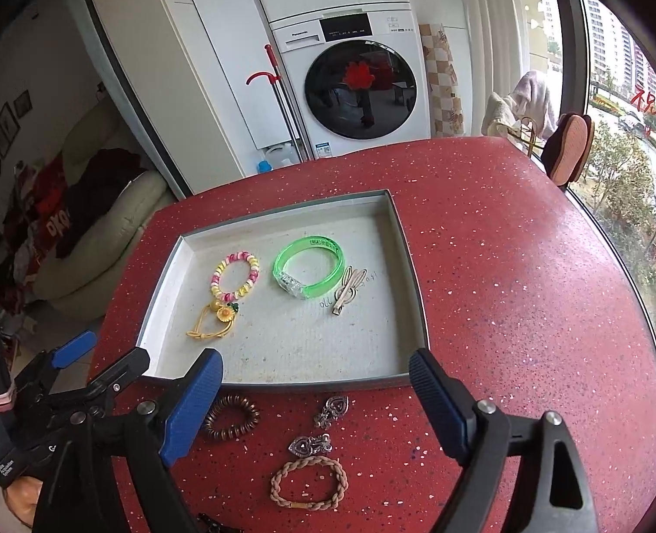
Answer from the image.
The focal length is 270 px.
From the camera's viewpoint, the closer of the washing machine door at (x=361, y=89) and the red table at (x=518, y=267) is the red table.
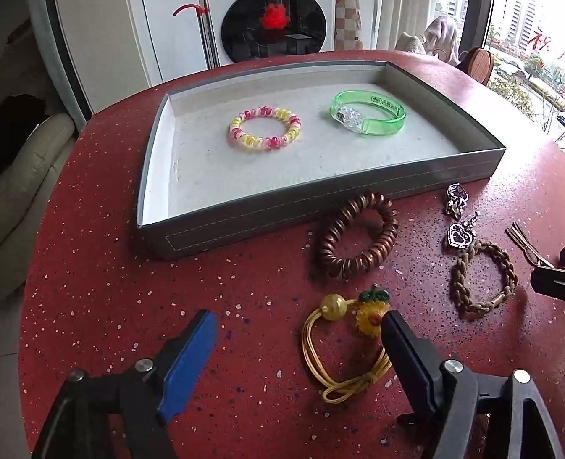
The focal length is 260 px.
From the camera's viewpoint, the closer of the point at (x=430, y=60) and the table at (x=106, y=276) is the table at (x=106, y=276).
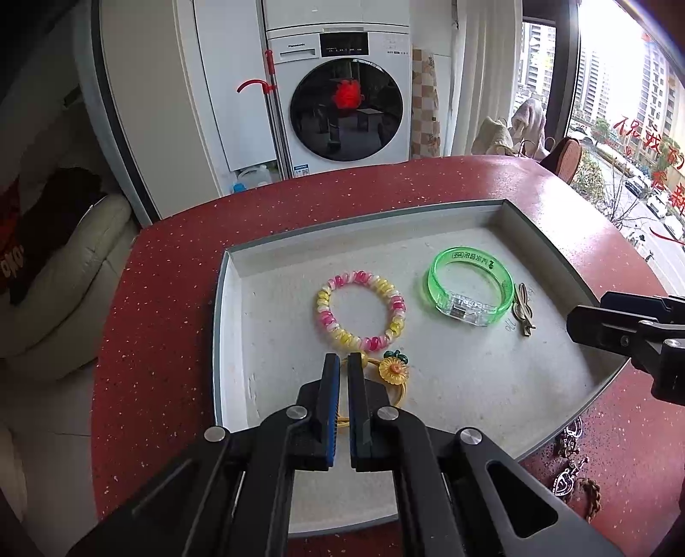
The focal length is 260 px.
From the camera's viewpoint, the closer of the washing machine at (x=342, y=99) and the grey tray at (x=231, y=342) is the grey tray.
